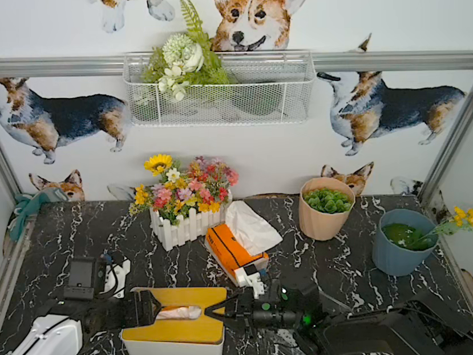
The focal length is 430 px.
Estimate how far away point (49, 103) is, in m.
1.034
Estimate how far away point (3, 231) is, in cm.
120.1
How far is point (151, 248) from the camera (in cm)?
113.2
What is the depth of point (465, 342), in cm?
53.5
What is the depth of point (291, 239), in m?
1.157
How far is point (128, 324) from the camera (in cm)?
79.0
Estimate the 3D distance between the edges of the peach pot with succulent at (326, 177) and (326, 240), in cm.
16.7
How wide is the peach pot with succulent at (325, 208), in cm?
12.6
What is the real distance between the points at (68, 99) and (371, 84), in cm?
72.8
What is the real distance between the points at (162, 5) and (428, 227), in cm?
77.8
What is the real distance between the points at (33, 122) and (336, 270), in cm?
84.9
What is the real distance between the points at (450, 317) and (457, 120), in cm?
74.1
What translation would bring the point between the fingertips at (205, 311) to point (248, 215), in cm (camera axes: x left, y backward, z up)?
-10.4, -17.6, 20.3
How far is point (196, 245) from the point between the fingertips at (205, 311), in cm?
30.8
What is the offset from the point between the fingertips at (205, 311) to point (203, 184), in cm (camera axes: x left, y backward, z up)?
0.6, -18.0, 28.0
